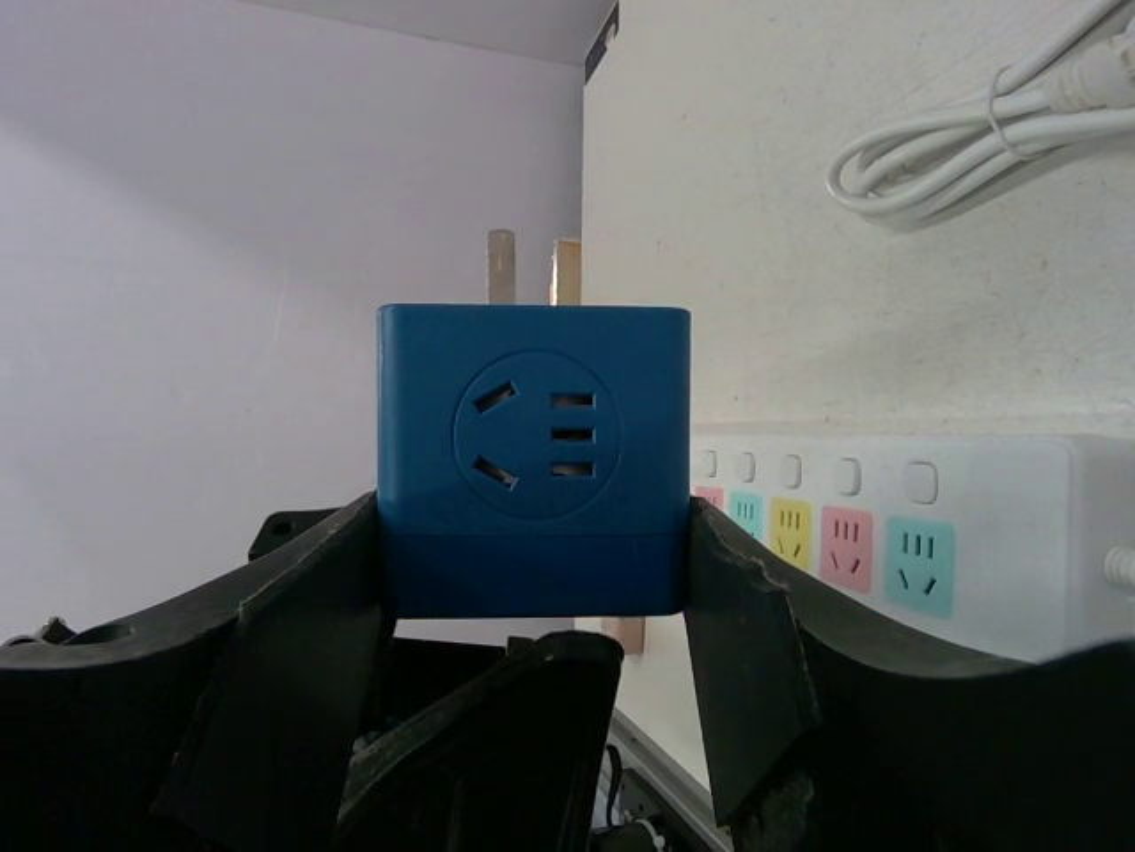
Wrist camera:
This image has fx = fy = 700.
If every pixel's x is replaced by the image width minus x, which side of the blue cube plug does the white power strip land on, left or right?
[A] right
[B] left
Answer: [B]
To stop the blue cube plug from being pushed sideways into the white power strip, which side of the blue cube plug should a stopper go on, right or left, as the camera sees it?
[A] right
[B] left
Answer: [A]
